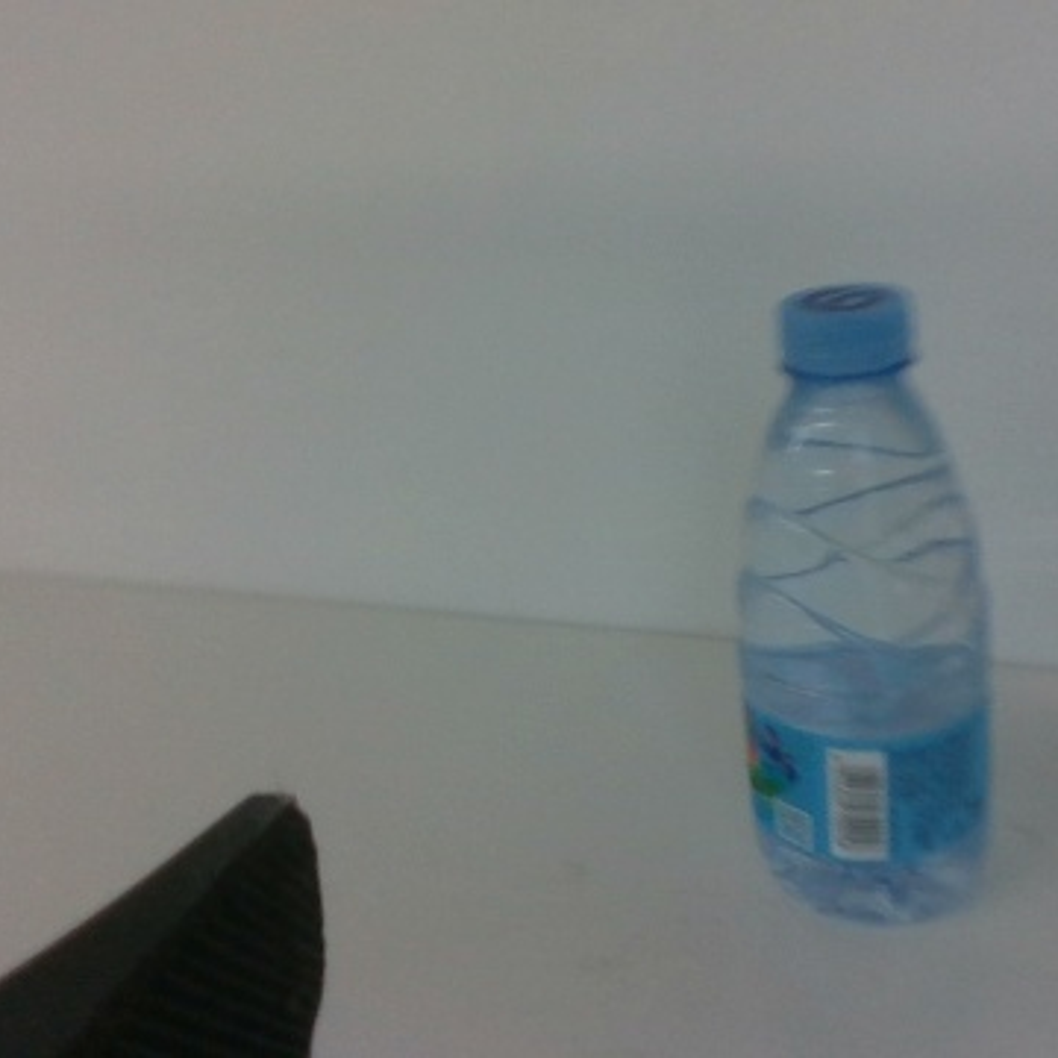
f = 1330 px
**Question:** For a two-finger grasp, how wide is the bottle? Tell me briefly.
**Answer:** 6.2 centimetres

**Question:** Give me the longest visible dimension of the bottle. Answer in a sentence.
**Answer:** My estimate is 16.7 centimetres.

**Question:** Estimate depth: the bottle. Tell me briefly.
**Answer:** Depth: 31.9 centimetres.

